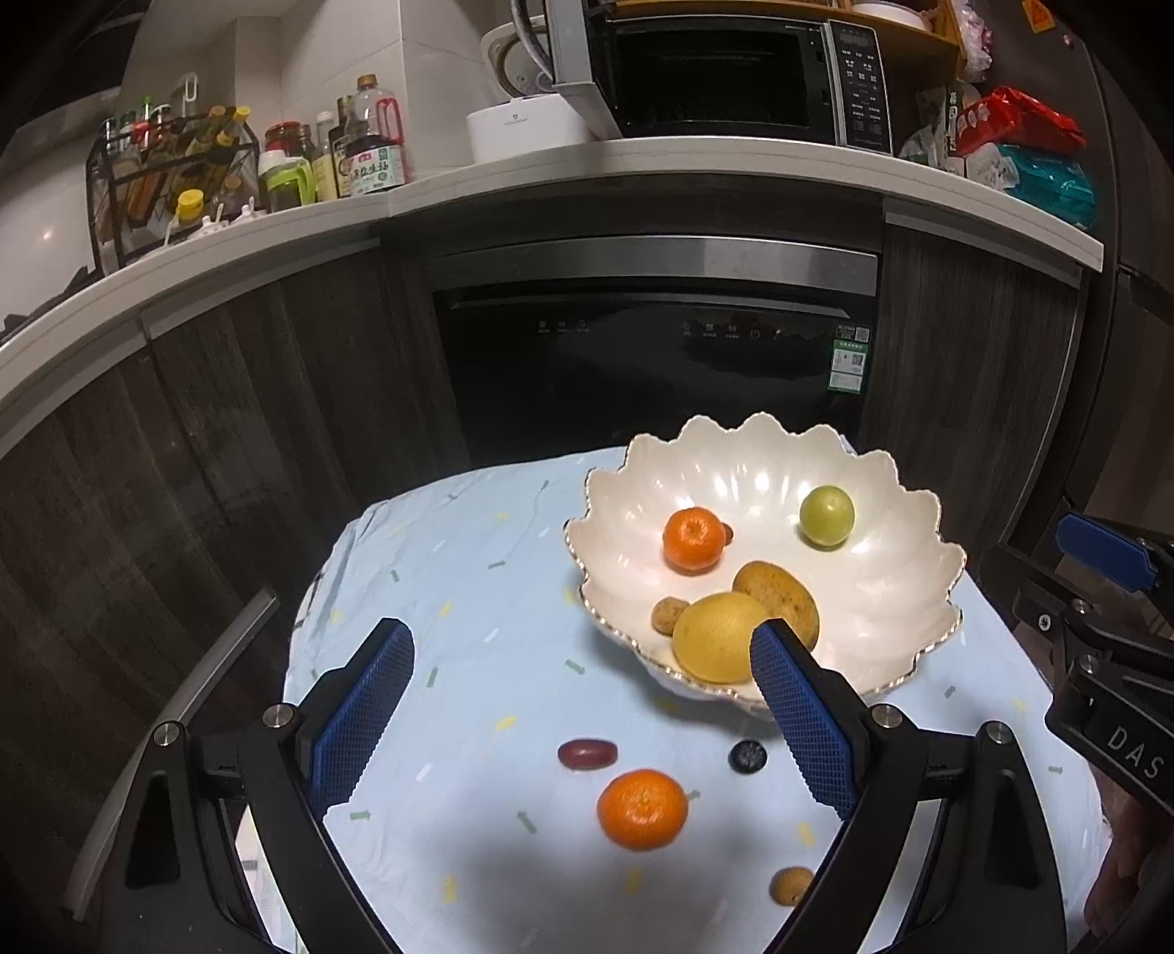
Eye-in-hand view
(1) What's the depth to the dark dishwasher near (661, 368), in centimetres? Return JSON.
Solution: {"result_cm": 54.8}
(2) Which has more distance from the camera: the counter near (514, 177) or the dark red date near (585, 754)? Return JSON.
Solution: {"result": "counter"}
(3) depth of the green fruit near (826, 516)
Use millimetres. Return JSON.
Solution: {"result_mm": 315}
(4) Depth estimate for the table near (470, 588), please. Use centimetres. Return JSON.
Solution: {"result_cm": 34.8}
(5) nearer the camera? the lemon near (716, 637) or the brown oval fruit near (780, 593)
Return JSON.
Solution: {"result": "lemon"}
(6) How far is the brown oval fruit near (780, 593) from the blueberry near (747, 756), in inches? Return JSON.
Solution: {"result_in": 4.1}
